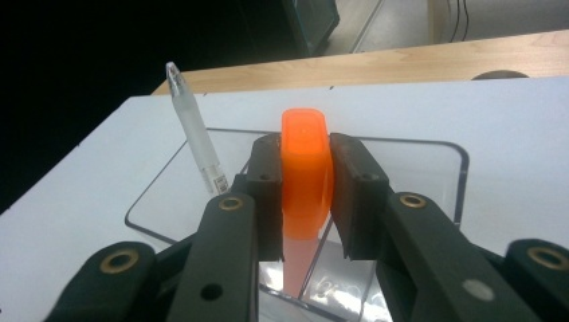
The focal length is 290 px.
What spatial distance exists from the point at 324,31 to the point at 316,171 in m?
1.87

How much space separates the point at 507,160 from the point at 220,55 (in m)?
1.36

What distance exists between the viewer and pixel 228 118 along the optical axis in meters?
0.36

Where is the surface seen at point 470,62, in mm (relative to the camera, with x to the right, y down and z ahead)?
(194, -102, 301)

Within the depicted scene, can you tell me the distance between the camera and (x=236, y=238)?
6.2cm

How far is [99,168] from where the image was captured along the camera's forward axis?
0.39m

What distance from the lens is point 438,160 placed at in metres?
0.21

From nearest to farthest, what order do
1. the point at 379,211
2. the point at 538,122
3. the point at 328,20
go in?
1. the point at 379,211
2. the point at 538,122
3. the point at 328,20

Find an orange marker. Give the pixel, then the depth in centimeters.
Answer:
(306, 176), 9.4 centimeters

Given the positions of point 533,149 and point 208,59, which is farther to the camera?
point 208,59

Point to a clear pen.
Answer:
(195, 137)

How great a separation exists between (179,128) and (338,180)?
34.3 cm

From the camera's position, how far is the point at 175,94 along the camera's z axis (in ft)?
0.47

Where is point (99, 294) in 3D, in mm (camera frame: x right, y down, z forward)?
(-32, 23, 50)

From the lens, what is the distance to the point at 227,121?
35.7 cm

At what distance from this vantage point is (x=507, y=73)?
0.27m

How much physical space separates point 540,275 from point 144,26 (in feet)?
4.61

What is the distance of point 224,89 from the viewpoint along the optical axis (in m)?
0.46

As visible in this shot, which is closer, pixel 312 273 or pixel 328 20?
pixel 312 273
